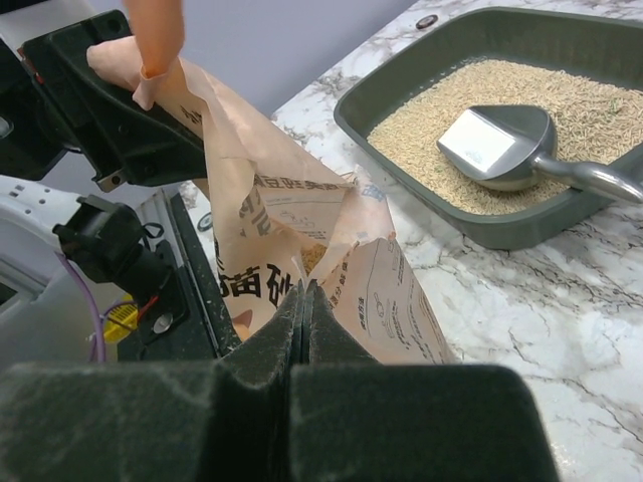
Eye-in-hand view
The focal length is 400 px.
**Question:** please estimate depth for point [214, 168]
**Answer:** Roughly 17.4 cm

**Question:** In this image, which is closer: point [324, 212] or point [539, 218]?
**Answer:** Point [324, 212]

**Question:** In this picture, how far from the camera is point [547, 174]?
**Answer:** Roughly 30.4 cm

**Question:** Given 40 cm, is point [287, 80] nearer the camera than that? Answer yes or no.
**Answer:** No

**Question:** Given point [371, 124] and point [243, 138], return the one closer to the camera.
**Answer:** Point [243, 138]

